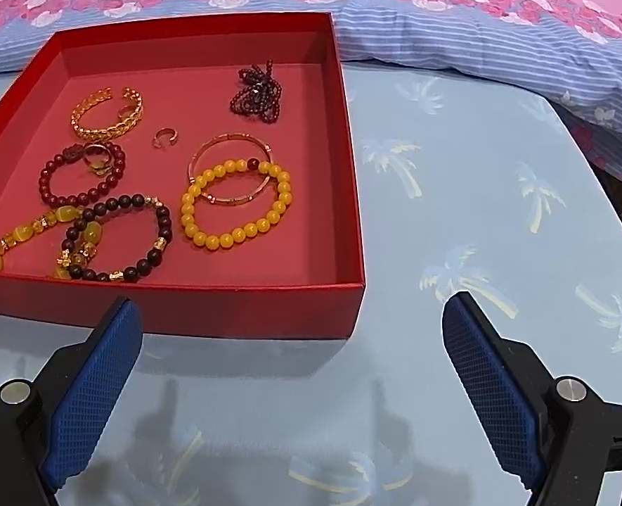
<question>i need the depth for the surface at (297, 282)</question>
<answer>about 22.3 cm</answer>
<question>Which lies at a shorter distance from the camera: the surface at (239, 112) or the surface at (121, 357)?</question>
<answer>the surface at (121, 357)</answer>
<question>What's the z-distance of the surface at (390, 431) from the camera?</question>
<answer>about 18.2 cm</answer>
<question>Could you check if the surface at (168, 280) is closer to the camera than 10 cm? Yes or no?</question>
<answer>no</answer>
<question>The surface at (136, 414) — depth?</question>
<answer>about 18.2 cm</answer>
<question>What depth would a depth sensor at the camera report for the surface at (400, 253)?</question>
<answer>about 23.5 cm</answer>
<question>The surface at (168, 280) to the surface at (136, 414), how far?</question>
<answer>about 7.3 cm</answer>
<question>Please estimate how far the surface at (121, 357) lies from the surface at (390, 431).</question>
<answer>about 12.9 cm</answer>
